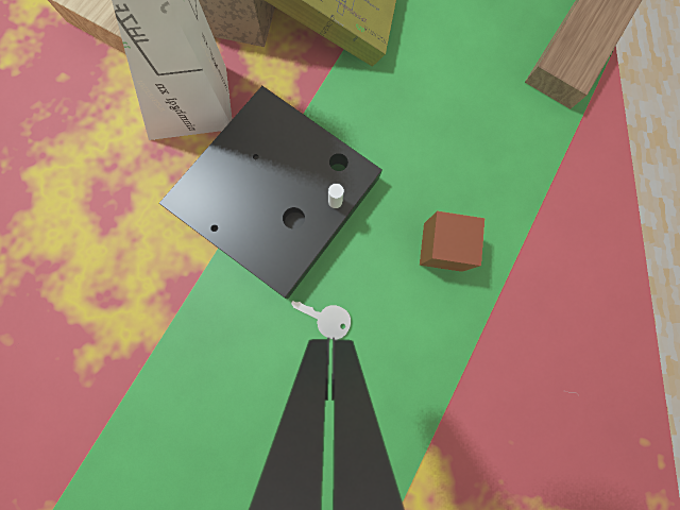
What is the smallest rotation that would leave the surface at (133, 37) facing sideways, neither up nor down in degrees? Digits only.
0
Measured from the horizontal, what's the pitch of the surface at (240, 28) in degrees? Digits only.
90
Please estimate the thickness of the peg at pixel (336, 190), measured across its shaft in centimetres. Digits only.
1
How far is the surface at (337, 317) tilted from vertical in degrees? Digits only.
90
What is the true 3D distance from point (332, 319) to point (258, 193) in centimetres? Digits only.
10
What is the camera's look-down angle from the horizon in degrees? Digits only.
80
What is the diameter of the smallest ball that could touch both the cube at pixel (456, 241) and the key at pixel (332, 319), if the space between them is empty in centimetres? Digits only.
6
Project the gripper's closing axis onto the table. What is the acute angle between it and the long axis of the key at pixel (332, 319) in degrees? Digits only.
24
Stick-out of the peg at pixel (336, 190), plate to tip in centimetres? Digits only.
2
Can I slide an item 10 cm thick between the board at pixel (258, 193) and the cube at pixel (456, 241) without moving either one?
Nope.
